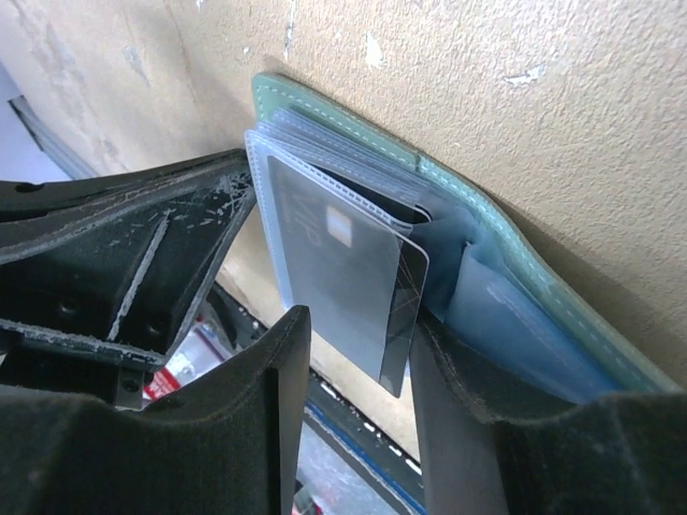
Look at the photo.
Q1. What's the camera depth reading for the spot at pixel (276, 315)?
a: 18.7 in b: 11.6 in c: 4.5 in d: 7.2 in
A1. b

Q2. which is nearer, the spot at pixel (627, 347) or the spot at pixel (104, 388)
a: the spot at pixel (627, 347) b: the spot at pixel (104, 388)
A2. a

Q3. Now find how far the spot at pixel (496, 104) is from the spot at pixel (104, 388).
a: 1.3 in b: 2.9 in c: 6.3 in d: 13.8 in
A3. c

